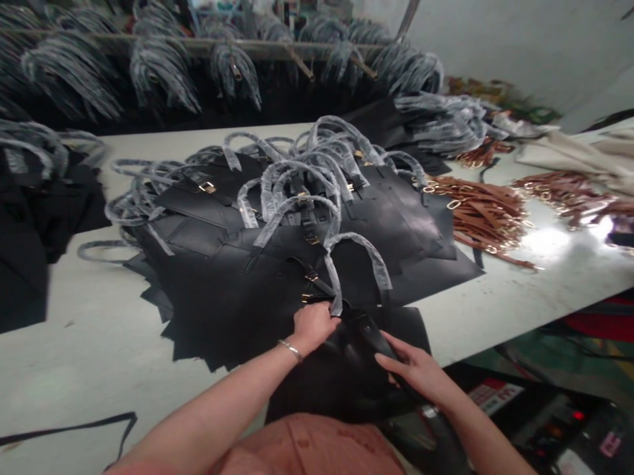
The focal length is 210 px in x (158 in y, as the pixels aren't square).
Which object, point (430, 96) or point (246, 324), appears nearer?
point (246, 324)

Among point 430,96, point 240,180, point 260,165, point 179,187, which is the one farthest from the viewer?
point 430,96

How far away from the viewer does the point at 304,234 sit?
1.722 feet

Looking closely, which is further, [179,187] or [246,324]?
[179,187]

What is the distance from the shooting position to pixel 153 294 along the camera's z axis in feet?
1.517

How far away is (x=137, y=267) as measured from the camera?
463 millimetres

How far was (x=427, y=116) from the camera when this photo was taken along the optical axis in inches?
29.64

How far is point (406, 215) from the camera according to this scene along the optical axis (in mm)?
610

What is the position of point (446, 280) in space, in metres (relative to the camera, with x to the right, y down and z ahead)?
(0.344, 0.154, 0.559)

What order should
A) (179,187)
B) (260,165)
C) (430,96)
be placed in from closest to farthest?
(179,187) < (260,165) < (430,96)

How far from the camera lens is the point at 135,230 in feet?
1.614

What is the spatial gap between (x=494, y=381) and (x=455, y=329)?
666 millimetres

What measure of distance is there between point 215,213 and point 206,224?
0.144ft

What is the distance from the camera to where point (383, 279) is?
504mm

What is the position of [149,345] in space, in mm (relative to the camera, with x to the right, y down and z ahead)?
(-335, 290, 400)

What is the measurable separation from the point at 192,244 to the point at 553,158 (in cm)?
146.6

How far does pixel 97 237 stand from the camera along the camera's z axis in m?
0.509

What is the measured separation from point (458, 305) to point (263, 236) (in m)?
0.533

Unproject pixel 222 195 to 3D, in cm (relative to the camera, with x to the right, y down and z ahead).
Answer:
(-24.4, -14.5, 53.1)

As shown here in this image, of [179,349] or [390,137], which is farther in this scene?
[390,137]

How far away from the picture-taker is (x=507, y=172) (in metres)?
0.897

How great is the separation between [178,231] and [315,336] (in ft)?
1.405

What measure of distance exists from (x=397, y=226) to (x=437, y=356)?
0.411 metres
